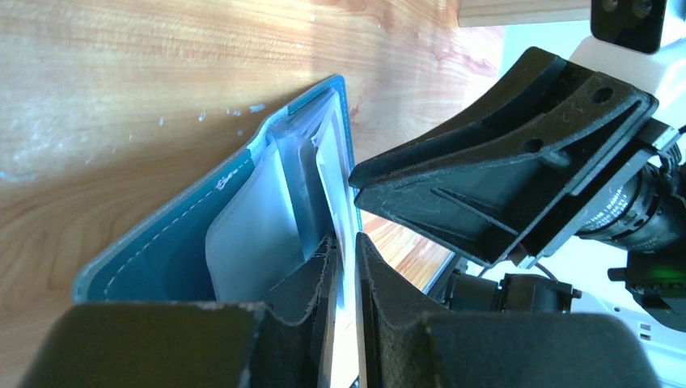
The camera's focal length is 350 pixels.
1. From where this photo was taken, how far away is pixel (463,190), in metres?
I'd say 0.168 metres.
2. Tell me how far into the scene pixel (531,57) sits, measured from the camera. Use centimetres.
18.2 centimetres or so.
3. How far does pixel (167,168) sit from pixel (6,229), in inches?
1.6 inches or so.
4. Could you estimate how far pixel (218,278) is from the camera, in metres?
Depth: 0.116 metres.
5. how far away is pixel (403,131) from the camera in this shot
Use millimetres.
275 millimetres.
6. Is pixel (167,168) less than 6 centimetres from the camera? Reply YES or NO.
NO
